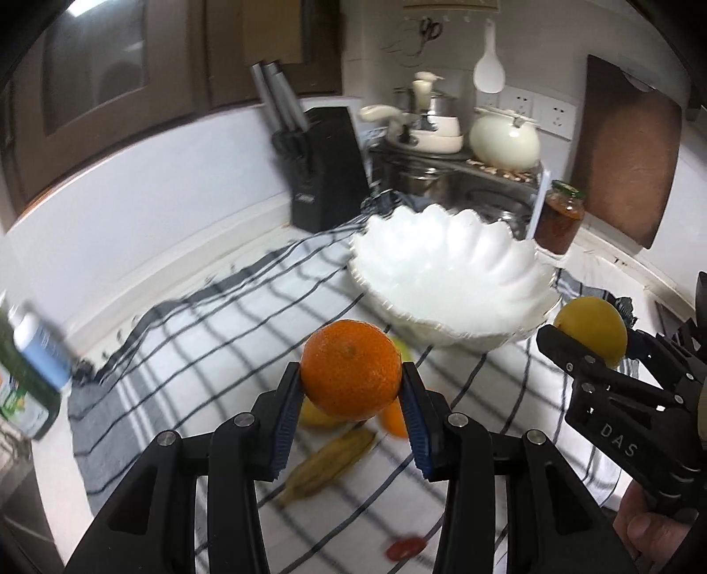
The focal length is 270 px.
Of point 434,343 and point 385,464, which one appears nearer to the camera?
point 385,464

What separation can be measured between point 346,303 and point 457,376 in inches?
6.74

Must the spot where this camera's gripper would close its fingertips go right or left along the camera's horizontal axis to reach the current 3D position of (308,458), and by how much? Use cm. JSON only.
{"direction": "left", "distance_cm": 3.7}

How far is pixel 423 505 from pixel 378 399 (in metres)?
0.166

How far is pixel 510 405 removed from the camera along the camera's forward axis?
23.7 centimetres

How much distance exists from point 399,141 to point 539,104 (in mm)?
369

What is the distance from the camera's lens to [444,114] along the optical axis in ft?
1.477

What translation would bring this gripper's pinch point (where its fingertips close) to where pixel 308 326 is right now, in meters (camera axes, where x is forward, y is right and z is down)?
(0.201, -0.051, -0.001)

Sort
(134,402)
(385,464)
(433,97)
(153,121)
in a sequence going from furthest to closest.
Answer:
(433,97), (153,121), (134,402), (385,464)

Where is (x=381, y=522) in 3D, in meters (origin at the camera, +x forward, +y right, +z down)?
(0.167, 0.026, 0.183)

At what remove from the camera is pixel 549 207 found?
41.2 cm

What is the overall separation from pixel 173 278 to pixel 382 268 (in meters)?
0.349

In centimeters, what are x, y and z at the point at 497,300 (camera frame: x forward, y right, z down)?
(34.3, 20.8, 0.2)

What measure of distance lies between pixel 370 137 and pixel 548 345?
0.568m

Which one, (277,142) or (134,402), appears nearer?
(134,402)

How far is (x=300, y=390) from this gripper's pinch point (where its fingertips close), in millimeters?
34

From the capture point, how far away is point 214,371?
0.922 feet

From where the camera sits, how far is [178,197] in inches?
13.89

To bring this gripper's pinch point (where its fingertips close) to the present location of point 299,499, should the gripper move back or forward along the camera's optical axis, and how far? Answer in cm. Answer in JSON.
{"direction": "forward", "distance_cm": 4.6}

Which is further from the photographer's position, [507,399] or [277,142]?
[277,142]

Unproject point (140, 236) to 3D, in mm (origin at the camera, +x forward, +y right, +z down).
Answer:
(329, -333, -100)

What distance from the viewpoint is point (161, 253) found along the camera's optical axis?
0.371 m

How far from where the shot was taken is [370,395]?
0.095 meters

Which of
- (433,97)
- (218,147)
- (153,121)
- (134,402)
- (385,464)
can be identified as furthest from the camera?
(433,97)

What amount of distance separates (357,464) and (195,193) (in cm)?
44.9

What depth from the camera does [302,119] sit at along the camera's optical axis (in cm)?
33.9

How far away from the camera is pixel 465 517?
0.039 metres
